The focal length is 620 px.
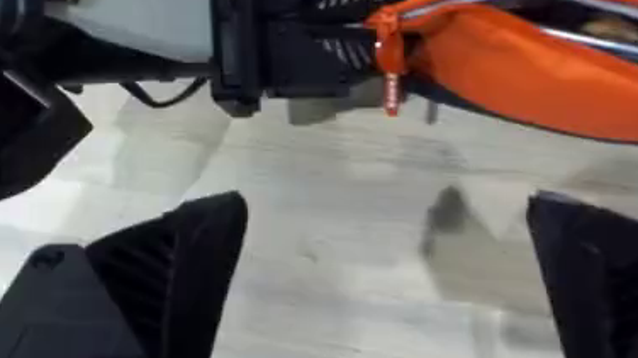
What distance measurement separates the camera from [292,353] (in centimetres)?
47.5

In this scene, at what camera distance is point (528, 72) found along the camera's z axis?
0.348m

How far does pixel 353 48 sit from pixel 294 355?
0.784ft

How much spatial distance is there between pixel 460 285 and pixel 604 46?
0.187m

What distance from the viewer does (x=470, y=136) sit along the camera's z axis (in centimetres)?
43.3

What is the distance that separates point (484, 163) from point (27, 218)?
393 millimetres

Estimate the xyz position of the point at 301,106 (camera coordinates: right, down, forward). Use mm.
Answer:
(-13, -56, 480)

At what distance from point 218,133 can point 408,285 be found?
19.2 centimetres

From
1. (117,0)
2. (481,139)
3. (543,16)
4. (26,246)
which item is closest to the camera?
(117,0)

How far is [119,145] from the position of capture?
536 millimetres

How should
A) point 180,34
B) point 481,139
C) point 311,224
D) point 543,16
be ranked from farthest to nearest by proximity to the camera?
point 311,224 → point 481,139 → point 543,16 → point 180,34

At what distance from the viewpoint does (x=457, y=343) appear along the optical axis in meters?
0.431

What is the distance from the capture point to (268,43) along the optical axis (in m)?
0.365

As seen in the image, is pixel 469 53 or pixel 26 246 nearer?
pixel 469 53

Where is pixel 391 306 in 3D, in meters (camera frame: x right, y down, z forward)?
(0.053, 0.092, 0.449)

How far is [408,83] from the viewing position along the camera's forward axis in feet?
1.437

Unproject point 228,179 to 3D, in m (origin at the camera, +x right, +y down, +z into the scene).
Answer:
(-0.070, 0.000, 0.499)

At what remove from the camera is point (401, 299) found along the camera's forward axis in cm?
44.7

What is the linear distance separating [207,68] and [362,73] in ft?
0.293

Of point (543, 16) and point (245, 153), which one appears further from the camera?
point (245, 153)

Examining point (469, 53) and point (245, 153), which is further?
point (245, 153)

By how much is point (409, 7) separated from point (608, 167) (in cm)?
17.4

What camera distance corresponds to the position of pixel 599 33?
35.3 centimetres
